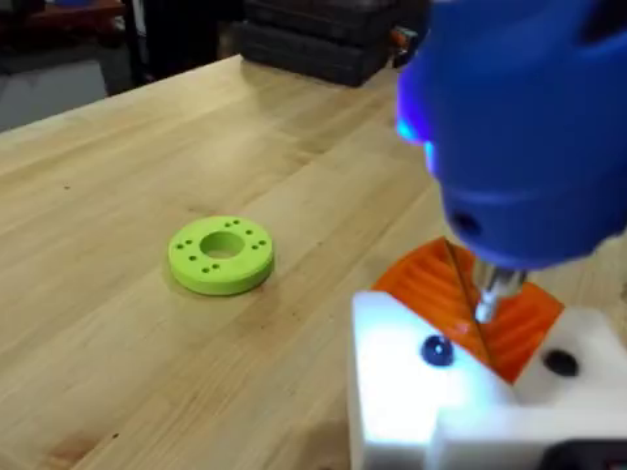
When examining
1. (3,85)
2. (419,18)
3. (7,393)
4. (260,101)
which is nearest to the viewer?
(7,393)

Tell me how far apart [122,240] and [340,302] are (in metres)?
0.207

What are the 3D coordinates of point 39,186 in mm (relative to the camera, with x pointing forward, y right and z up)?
(498, -280, 50)

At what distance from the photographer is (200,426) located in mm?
302

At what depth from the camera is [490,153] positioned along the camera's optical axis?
0.098 meters

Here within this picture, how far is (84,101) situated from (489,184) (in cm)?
167.0

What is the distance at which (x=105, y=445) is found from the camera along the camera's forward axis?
288 mm

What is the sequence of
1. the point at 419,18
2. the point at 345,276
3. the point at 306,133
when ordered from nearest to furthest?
the point at 345,276, the point at 306,133, the point at 419,18

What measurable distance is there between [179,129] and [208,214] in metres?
0.197

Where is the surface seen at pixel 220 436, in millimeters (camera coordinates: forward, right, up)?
(297, -58, -126)

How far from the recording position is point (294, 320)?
377 mm

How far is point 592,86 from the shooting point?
0.274 ft

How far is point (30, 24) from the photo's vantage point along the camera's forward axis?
131.5 cm

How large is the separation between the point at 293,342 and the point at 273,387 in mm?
41

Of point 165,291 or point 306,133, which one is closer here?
point 165,291

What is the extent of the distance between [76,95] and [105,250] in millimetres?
1293

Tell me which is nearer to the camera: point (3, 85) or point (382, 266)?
point (382, 266)

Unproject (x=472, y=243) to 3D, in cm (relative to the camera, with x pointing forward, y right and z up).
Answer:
(11.9, 4.0, -0.2)

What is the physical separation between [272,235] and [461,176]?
1.186ft

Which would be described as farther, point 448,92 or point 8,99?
point 8,99

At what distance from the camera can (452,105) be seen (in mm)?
97

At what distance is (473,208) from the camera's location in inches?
4.33

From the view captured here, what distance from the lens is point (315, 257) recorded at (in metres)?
0.440
